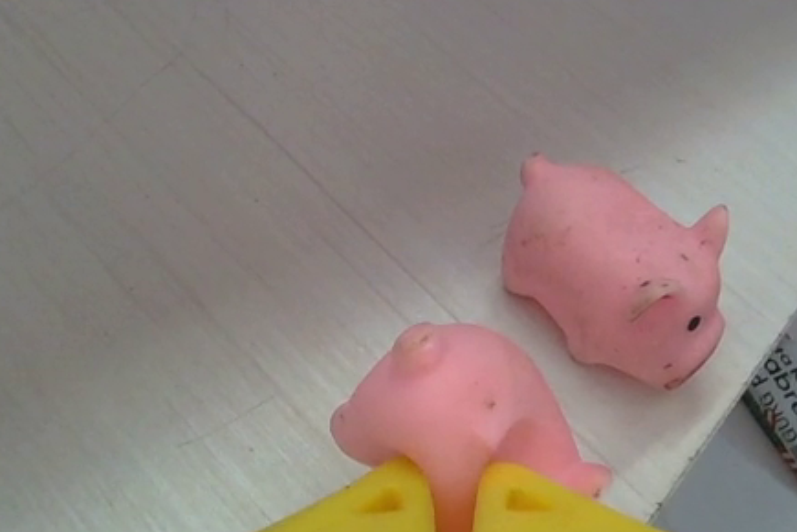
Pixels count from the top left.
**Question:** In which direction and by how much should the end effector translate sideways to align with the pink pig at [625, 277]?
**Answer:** Maybe 2.9 cm to the right.

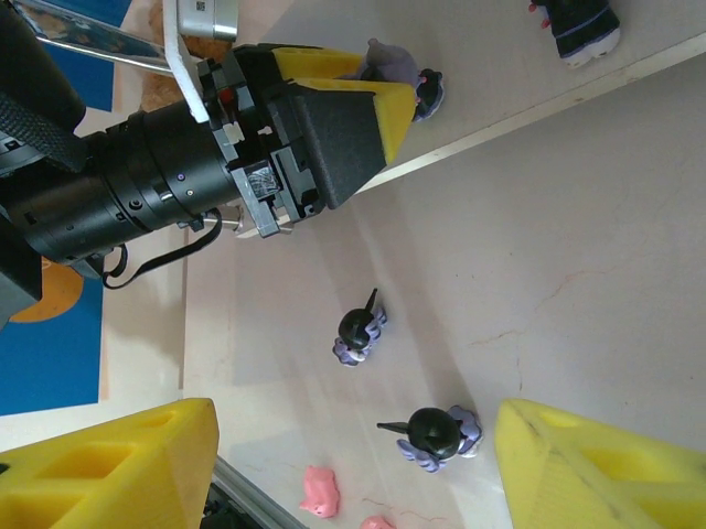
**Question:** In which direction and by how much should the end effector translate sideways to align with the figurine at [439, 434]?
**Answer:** Maybe 5.3 cm to the right.

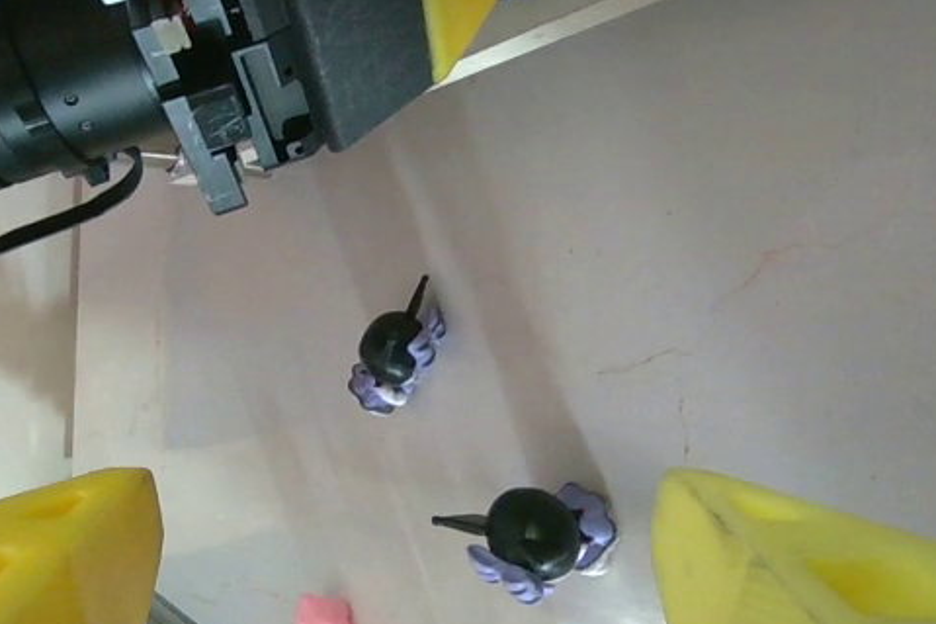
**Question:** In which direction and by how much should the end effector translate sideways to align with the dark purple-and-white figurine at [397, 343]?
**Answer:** Maybe 0.3 cm to the left.

